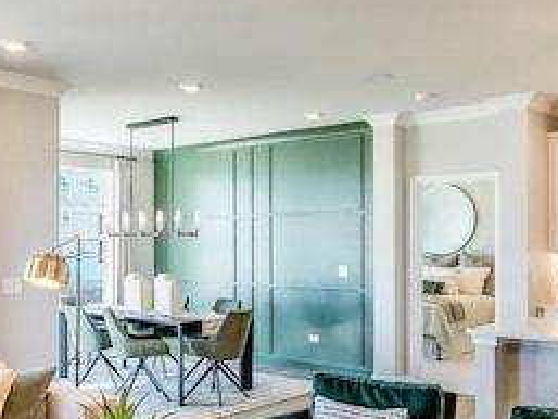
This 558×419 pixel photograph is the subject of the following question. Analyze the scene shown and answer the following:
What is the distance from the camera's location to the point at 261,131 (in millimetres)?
8164

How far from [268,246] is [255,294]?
0.61 m

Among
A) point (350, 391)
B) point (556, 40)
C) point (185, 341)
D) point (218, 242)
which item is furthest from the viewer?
point (218, 242)

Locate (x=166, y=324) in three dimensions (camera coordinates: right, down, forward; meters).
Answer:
(-1.06, 1.08, 6.65)

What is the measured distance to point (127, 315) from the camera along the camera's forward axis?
7.01 metres

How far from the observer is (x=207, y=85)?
5768mm

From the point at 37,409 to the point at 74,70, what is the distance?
268cm

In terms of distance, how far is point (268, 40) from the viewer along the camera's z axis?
4519mm

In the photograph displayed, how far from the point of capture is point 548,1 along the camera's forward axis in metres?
3.86

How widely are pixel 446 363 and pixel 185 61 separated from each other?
410 cm

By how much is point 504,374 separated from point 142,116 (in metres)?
4.27

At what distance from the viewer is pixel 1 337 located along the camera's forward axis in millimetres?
5103

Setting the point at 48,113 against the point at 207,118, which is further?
the point at 207,118

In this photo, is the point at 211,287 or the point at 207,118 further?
the point at 211,287

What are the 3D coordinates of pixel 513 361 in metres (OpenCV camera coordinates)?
(1.44, 0.94, 4.47)

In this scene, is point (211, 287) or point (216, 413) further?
point (211, 287)

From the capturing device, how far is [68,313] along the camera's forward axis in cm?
760

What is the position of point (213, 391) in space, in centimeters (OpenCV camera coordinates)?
(-63, 176, 684)

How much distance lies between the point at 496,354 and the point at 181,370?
117 inches

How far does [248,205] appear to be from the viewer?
28.0ft

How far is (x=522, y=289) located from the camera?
6263 mm

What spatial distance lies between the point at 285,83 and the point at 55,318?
2.56 metres

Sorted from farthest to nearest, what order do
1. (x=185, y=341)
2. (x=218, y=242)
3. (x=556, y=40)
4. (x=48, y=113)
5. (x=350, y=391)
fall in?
(x=218, y=242), (x=185, y=341), (x=48, y=113), (x=556, y=40), (x=350, y=391)
